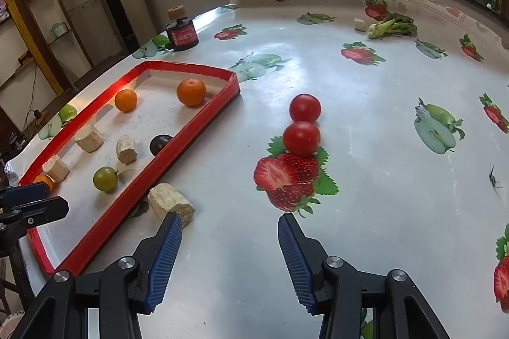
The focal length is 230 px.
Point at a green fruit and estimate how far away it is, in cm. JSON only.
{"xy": [105, 179], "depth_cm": 21.3}
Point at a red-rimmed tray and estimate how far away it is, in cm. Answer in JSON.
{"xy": [181, 140], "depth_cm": 22.1}
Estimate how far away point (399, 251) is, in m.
0.13
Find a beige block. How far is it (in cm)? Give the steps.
Position in the image: (172, 200)
Edge pixels: (152, 188), (188, 224)
Apparent size = √((188 - 152)² + (224 - 188)²) = 51 px
True size ≈ 4.2 cm
Depth = focal length × true size / apparent size = 230 × 4.2 / 51 = 18.9 cm
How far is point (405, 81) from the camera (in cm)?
24.1
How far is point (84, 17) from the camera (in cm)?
153.9
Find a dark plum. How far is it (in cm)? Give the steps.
Position in the image: (161, 144)
Edge pixels: (150, 151), (166, 134)
Apparent size = √((166 - 150)² + (151 - 134)²) = 23 px
True size ≈ 2.4 cm
Depth = focal length × true size / apparent size = 230 × 2.4 / 23 = 24.0 cm
